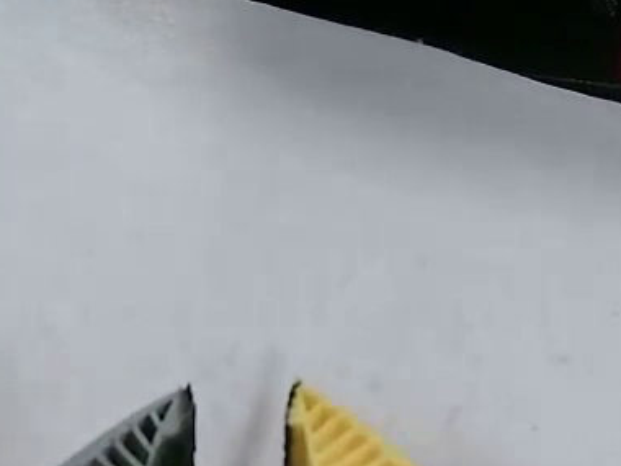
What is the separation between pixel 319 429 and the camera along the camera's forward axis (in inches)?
4.96

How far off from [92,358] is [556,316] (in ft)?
0.650

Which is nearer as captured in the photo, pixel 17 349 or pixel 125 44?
pixel 17 349

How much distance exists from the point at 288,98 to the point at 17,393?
0.209 m

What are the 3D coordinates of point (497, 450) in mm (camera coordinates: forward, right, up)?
(278, 70, -81)

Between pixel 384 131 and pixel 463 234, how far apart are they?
0.073m

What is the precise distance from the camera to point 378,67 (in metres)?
0.423

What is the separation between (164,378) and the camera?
0.266 m

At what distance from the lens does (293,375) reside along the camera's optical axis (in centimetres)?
28.0

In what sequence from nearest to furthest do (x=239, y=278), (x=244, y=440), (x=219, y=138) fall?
(x=244, y=440), (x=239, y=278), (x=219, y=138)

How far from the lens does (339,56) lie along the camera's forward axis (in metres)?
0.423

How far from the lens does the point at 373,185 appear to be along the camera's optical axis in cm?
35.9

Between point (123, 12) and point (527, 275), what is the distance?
10.04 inches

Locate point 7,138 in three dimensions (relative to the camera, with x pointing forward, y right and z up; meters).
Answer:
(0.329, -0.137, 0.043)

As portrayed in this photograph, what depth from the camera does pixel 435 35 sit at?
1.753 ft

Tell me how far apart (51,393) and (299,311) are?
0.336 ft

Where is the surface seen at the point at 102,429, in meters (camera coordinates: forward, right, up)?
(0.248, -0.072, -0.068)

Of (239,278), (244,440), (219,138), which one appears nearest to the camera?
(244,440)

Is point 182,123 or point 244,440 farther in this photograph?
point 182,123

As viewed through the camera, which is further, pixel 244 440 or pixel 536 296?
pixel 536 296

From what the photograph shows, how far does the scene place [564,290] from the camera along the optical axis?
34.1 centimetres

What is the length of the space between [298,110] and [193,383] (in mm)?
170

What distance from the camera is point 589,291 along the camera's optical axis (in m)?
0.343
